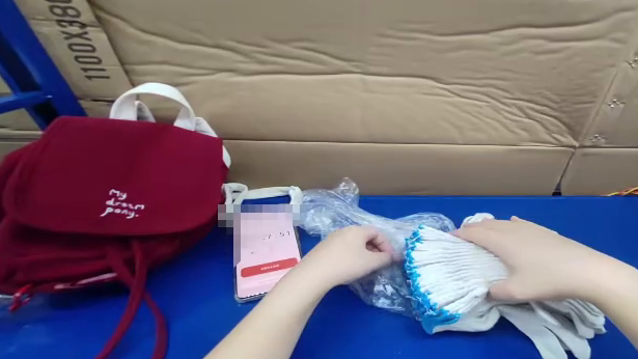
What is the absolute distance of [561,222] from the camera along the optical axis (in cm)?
46.4

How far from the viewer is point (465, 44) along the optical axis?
0.371 m

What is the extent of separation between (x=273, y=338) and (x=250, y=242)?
20.0 centimetres

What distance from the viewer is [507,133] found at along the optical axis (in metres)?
0.454

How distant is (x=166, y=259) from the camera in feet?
1.517

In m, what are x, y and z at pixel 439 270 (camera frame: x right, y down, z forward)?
(0.120, 0.120, 0.317)

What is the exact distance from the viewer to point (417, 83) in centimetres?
42.3

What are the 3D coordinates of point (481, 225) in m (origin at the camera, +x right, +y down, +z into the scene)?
(0.165, 0.064, 0.314)

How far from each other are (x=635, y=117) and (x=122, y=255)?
0.715 m

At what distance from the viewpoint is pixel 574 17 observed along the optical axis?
1.049ft

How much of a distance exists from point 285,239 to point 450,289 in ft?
0.762

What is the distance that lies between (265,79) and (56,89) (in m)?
0.272

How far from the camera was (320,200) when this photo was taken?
48.9cm

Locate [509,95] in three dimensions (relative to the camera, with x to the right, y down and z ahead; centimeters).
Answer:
(26.9, -15.8, 41.1)

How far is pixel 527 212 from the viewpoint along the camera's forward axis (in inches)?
19.84

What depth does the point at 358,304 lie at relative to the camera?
0.361m
